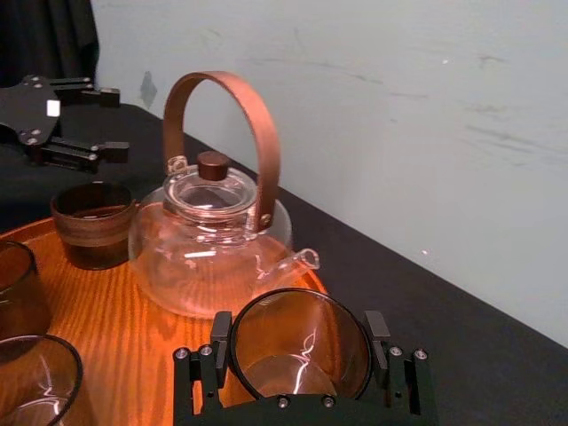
> What's the range from the camera to the spot at [438, 78]?
The z-distance from the camera to the spot at [438, 78] is 13.3 inches.
> Length of the straight line joining the spot at [137, 240] and the spot at [105, 231]?
The real-world distance between the spot at [137, 240] and the spot at [105, 231] is approximately 1.8 inches.
> camera to the spot at [352, 206] longer than camera to the spot at [486, 356]?
yes
> What depth would a depth sensor at the camera report for the spot at [96, 160]?
Looking through the camera, the spot at [96, 160] is about 11.2 inches away.
> What depth would a depth sensor at the camera report for the spot at [105, 231]?
From the lens, the spot at [105, 231] is about 11.9 inches away.
> Find the distance between the spot at [493, 149] and the camera.
The distance between the lens and the spot at [493, 149] is 12.7 inches.
> Distance, the spot at [438, 78] to the spot at [493, 149]?
The distance of the spot at [438, 78] from the spot at [493, 149] is about 3.4 inches.
> How far into the scene is the spot at [137, 240], counting from the camera?
The distance from the camera to the spot at [137, 240] comes out to 11.0 inches.
